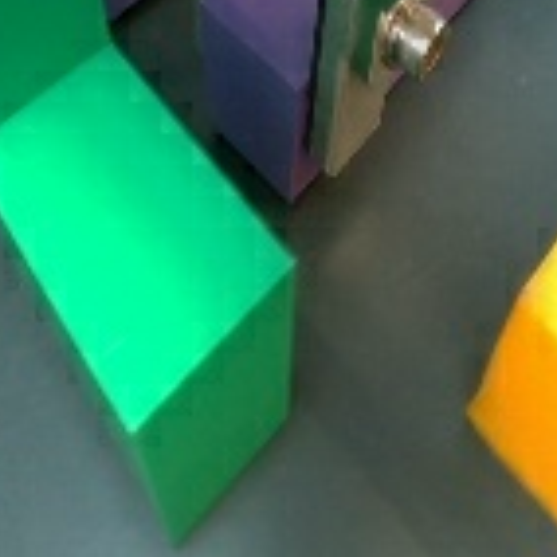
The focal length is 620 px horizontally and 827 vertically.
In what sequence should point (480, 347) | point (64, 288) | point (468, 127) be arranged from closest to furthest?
point (64, 288) < point (480, 347) < point (468, 127)

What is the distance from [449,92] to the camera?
16.8 centimetres

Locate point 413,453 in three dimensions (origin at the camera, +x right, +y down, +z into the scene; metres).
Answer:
(0.027, 0.026, 0.128)

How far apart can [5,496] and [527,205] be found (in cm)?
12.8

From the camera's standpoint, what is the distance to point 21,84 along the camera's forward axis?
10.1cm

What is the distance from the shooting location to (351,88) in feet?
0.43

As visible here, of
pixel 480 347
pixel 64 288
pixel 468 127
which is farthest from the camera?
pixel 468 127

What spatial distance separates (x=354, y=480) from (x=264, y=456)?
1.8 cm

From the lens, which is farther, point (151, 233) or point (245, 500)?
point (245, 500)

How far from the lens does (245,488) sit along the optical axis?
0.12 m

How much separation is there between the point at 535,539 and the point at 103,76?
0.10 metres

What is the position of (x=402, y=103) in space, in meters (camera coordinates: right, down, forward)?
(0.033, -0.036, 0.166)

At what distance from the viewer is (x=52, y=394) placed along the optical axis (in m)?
0.13

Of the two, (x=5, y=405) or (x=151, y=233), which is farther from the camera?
(x=5, y=405)

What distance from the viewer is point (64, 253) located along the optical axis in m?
0.09

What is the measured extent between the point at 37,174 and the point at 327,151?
66 millimetres

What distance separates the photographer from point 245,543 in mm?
120

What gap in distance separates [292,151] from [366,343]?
0.124 ft

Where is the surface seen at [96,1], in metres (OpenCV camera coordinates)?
(-0.032, -0.036, 0.104)

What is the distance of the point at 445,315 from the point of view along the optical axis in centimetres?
14.0

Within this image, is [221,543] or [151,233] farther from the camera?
[221,543]

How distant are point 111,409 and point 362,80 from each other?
0.245ft

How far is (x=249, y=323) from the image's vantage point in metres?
0.09
